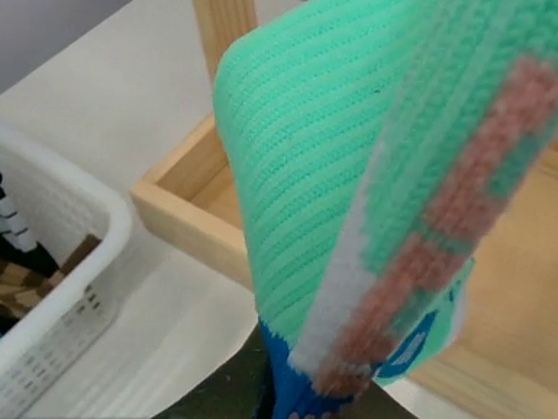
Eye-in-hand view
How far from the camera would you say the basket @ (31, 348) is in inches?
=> About 13.2 in
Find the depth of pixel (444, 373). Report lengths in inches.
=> About 13.2 in
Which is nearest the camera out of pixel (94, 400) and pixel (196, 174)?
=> Pixel (94, 400)
